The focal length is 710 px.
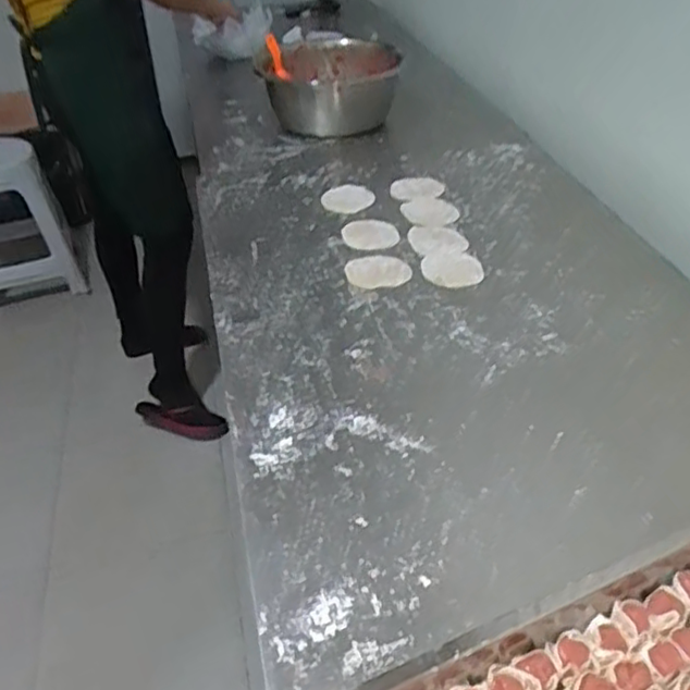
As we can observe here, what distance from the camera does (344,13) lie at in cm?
198.3

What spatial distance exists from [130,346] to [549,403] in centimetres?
149.9

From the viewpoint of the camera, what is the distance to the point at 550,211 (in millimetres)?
1032

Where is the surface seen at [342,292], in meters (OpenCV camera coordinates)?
(-0.003, -0.067, 0.895)

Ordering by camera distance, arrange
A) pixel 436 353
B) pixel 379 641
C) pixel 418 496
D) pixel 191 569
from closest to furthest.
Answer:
pixel 379 641 < pixel 418 496 < pixel 436 353 < pixel 191 569

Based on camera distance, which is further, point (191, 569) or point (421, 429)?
point (191, 569)

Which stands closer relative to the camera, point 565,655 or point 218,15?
point 565,655

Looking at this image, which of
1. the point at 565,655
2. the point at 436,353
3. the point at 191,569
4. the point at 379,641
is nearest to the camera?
the point at 565,655

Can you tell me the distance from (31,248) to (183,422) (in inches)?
35.90

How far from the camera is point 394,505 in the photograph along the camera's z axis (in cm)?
64.0

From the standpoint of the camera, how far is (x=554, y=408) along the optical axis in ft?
2.369

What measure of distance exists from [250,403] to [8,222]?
1802mm

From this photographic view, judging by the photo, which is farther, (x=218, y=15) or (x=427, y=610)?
(x=218, y=15)

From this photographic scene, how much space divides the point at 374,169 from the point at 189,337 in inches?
40.59

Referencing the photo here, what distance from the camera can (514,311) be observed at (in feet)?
2.783

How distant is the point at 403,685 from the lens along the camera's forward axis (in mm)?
471

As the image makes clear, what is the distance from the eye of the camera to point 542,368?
0.773 m

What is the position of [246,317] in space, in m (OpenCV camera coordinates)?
(-0.122, -0.034, 0.875)

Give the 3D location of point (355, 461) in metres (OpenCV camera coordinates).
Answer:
(0.010, 0.113, 0.683)

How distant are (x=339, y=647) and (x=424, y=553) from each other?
10.8cm

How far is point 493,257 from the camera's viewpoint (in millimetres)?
950

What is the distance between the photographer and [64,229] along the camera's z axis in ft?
6.737

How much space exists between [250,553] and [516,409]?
0.304 meters
